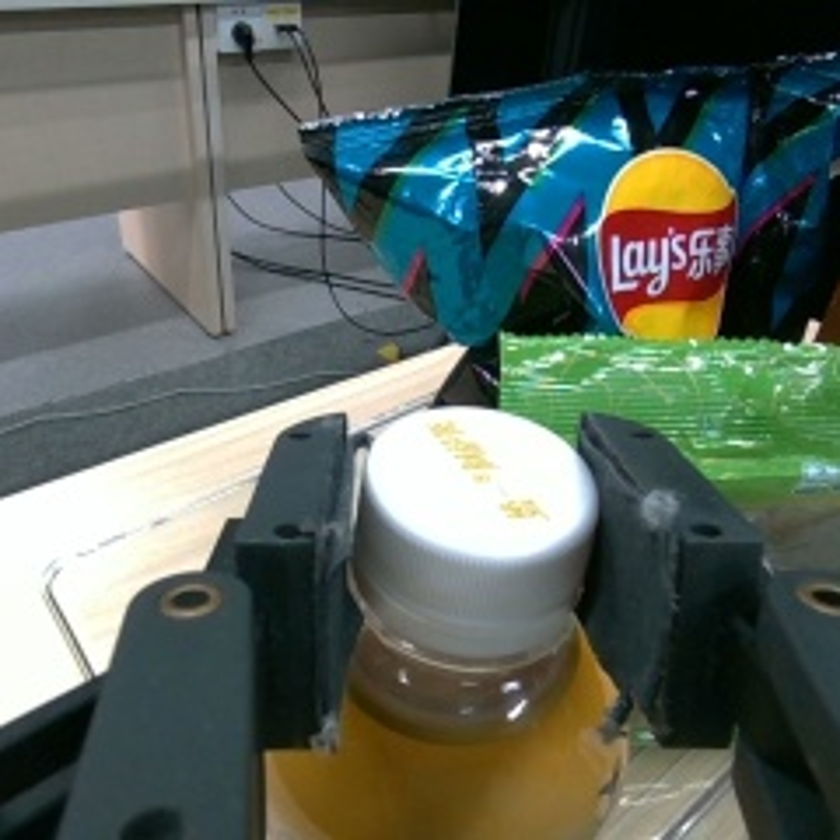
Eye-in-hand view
Distance of the bottle at (x=477, y=754) relative to the white cap at (x=477, y=512)?
A. 13 mm
B. 27 mm
B
Please work out how wide the white cap is.
A. 26 mm
B. 51 mm
C. 101 mm
D. 200 mm
A
Where along the depth axis is the bottle, counting from the camera?
A. 85 mm
B. 56 mm
C. 37 mm
A
